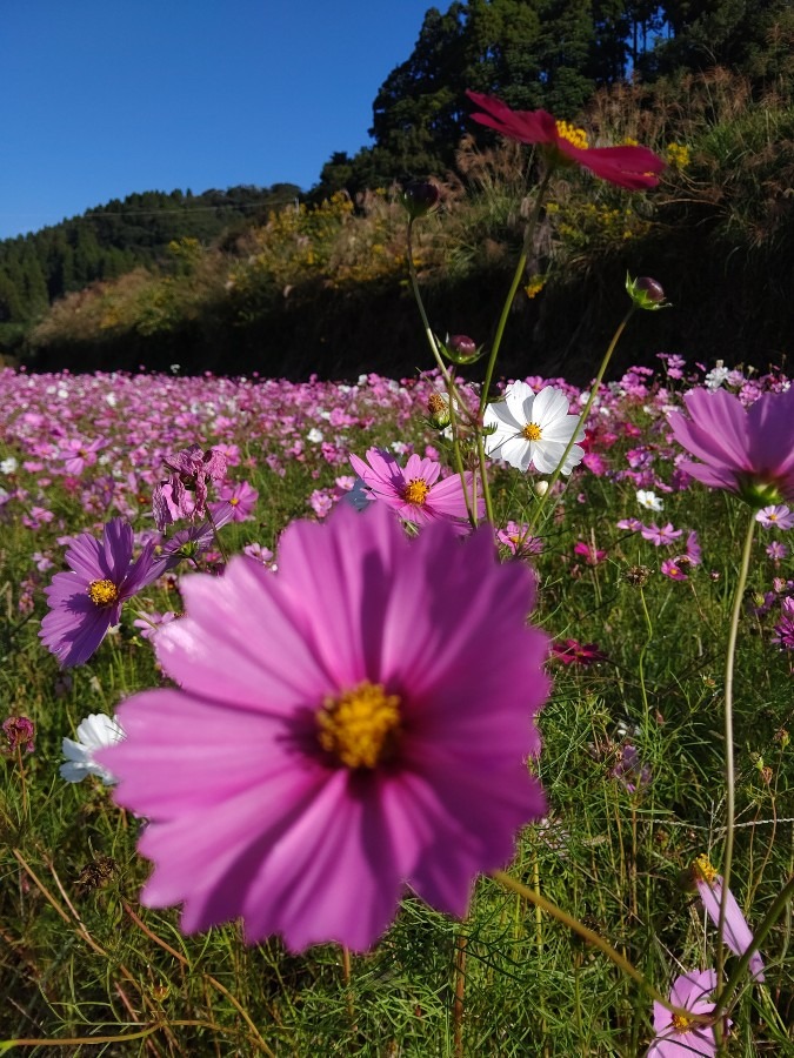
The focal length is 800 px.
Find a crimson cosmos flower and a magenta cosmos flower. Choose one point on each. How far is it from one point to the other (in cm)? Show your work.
Crimson cosmos flower: pixel (569, 144), depth ≈ 26.6 cm
Magenta cosmos flower: pixel (337, 730), depth ≈ 16.3 cm
Offset across the image ≈ 18.2 cm
Depth offset = 26.6 - 16.3 = 10.3 cm
Distance = sqrt(offset across the image^2 + depth offset^2) = sqrt(18.2^2 + 10.3^2) = 20.9 cm
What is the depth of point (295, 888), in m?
0.137
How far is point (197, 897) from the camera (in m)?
0.139
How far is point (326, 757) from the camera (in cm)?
16.3
